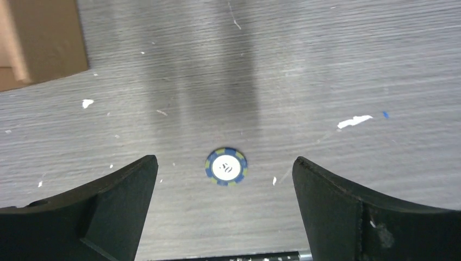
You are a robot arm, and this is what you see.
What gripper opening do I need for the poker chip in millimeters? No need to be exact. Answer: 39
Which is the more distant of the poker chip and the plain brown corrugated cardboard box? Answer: poker chip
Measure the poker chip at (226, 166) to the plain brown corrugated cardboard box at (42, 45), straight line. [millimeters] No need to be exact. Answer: 162
